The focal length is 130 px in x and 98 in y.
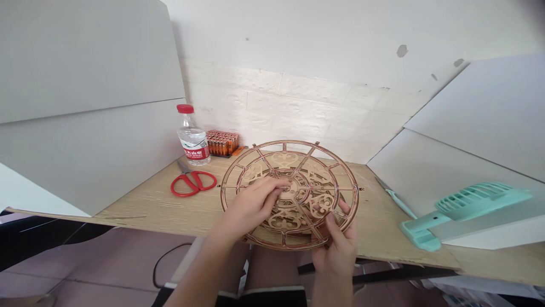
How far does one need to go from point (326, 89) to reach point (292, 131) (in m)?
0.197

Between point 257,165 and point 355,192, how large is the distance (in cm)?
19.9

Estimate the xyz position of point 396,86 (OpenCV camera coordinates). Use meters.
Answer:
(0.346, -0.253, 0.383)

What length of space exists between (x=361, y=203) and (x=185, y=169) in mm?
514

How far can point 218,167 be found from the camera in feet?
1.394

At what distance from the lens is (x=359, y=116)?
44.5 cm

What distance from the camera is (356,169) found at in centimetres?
52.7

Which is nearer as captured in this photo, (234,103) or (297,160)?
(297,160)

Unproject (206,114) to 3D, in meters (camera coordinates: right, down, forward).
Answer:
(-0.248, -0.187, 0.480)

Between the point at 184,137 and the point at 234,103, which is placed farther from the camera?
the point at 234,103

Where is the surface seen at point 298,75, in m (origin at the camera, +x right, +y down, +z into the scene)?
(0.064, -0.293, 0.378)

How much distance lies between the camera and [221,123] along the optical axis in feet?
1.658

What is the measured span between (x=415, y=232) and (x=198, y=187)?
1.691 ft

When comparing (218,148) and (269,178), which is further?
(218,148)

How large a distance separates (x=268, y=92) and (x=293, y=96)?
80 mm

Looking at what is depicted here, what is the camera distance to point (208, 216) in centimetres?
27.6

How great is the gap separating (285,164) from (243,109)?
0.319 m

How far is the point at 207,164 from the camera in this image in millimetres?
434

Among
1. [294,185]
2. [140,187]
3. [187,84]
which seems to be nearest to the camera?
[294,185]

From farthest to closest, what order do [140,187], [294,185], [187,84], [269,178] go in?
[187,84]
[140,187]
[294,185]
[269,178]

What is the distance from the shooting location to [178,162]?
0.423 m

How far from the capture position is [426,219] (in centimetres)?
27.8

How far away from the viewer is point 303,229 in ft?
0.781
